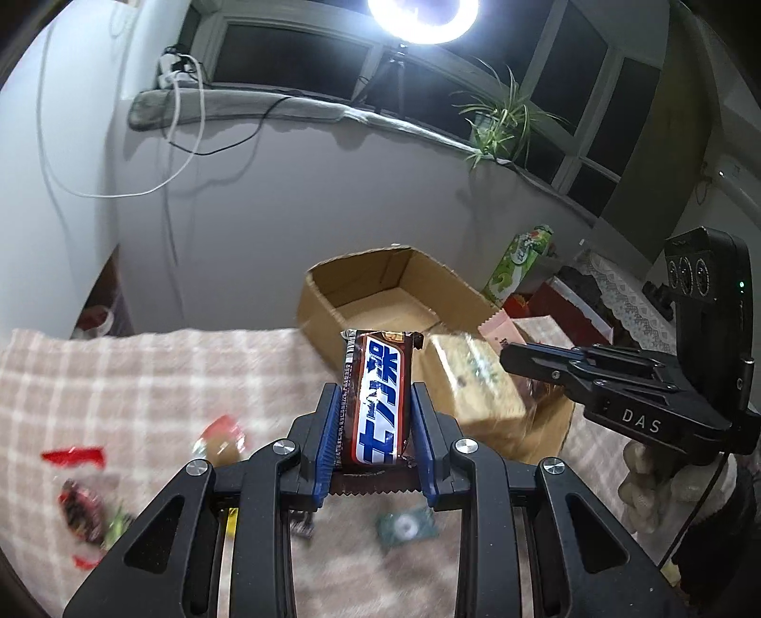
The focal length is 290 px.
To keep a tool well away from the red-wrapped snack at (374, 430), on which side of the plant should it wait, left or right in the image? Right.
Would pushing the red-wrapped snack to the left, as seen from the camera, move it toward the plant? No.
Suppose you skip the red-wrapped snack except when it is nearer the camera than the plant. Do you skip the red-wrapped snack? No.
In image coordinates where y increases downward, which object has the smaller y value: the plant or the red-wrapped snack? The plant.
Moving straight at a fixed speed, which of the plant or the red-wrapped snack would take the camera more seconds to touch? The plant.
